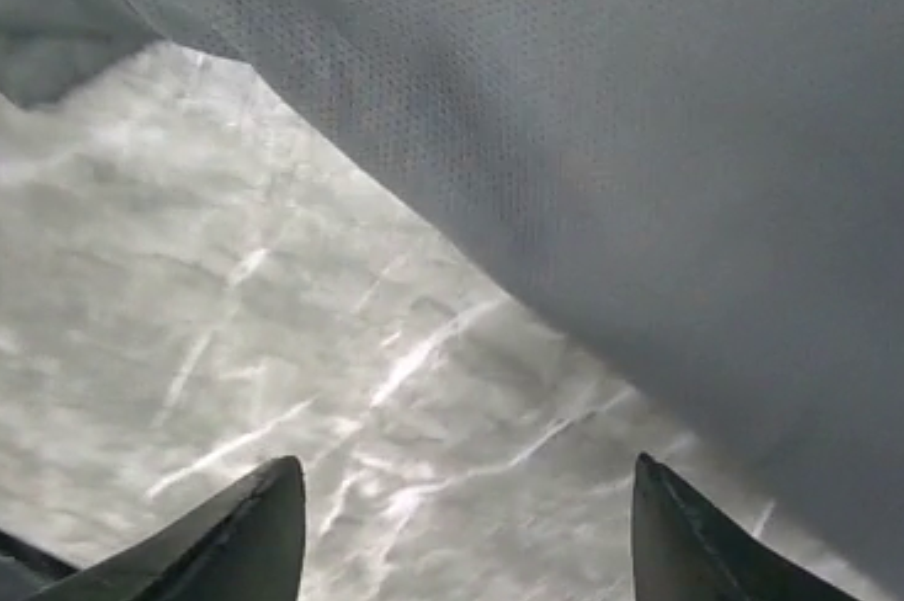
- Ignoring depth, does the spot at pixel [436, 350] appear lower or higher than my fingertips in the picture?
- higher
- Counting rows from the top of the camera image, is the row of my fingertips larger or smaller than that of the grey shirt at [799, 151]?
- larger
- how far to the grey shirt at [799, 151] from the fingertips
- 7.8 centimetres
